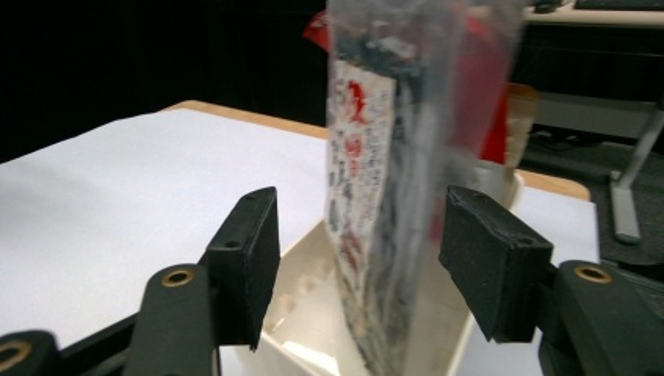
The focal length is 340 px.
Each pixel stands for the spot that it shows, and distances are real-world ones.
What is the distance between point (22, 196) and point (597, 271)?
586mm

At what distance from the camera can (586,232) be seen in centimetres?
35.6

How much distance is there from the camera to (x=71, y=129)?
1.131 metres

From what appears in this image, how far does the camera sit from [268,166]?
19.24 inches

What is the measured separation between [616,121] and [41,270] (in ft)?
6.125

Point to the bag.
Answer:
[384, 157]

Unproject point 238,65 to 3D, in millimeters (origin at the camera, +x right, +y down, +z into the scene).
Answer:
(-445, -600, 1635)

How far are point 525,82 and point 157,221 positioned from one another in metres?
1.898

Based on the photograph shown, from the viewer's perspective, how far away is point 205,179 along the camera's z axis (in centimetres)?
46.7

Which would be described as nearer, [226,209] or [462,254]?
[462,254]

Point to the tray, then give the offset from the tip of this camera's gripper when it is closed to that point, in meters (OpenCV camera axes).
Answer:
[309,262], offset (-0.028, 0.055, 0.183)

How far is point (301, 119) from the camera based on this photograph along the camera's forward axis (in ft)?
6.081

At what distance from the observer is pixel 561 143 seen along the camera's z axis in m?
1.891

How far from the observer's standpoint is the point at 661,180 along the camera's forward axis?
5.169 feet

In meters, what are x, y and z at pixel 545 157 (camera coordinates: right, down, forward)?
(1.125, -0.167, 1.770)

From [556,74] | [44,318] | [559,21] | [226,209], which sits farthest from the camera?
[556,74]

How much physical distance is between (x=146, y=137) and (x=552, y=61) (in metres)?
1.841

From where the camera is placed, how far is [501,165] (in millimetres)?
208

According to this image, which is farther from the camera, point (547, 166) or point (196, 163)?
point (547, 166)
